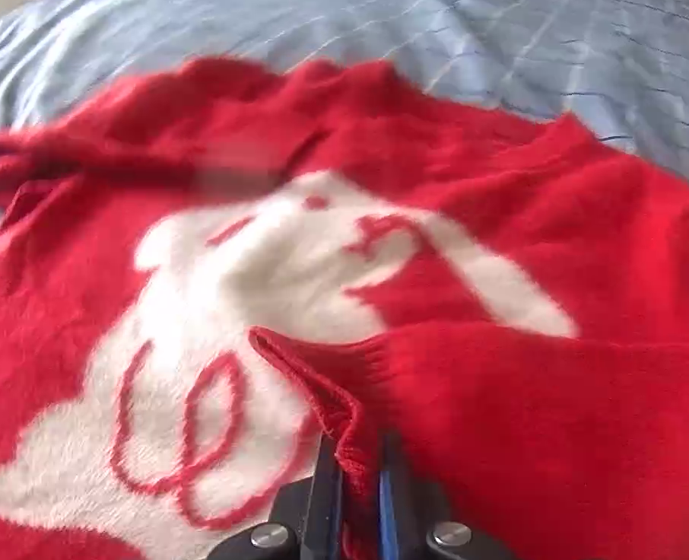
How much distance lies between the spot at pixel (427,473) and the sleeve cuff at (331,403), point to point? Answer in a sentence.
The direct distance between the spot at pixel (427,473) and the sleeve cuff at (331,403) works out to 3.2 cm.

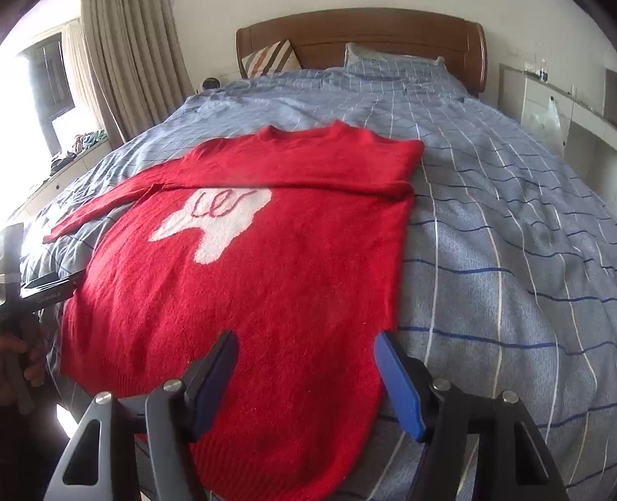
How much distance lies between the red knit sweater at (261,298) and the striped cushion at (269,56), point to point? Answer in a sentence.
The direct distance between the red knit sweater at (261,298) and the striped cushion at (269,56) works out to 193.1 cm.

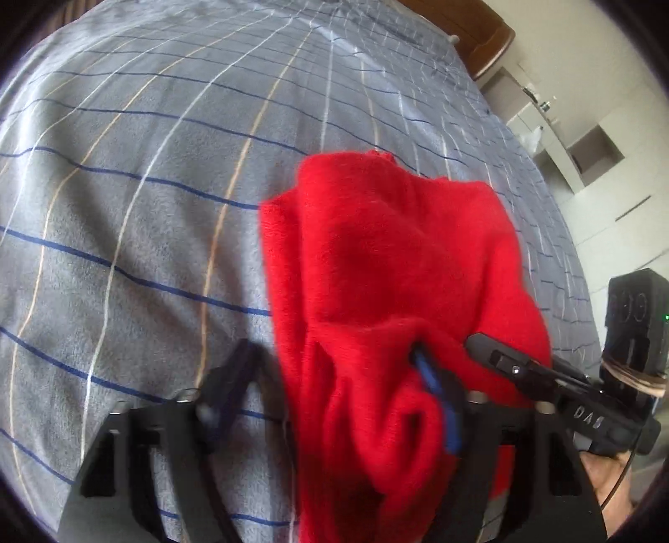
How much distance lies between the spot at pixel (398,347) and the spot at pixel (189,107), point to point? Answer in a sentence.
The direct distance between the spot at pixel (398,347) and the spot at pixel (189,107) works out to 18.8 cm.

